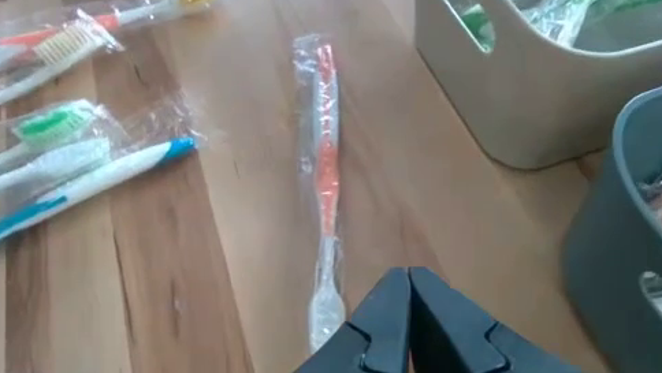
How much farther from the camera is the spot at pixel (x=7, y=193) than the spot at pixel (x=653, y=62)?
(A) 209 mm
(B) 28 mm
(C) 107 mm
(D) 55 mm
(D)

dist the spot at pixel (x=15, y=286) to the spot at pixel (x=653, y=62)?
(A) 548 mm
(B) 266 mm
(C) 129 mm
(B)

Who is nearer to the camera, the spot at pixel (x=542, y=297) or the spot at pixel (x=200, y=63)?
(A) the spot at pixel (x=200, y=63)
(B) the spot at pixel (x=542, y=297)
(B)

Estimate the camera's range to the spot at pixel (x=15, y=286).
(A) 193 mm
(B) 69 mm
(C) 115 mm
(A)

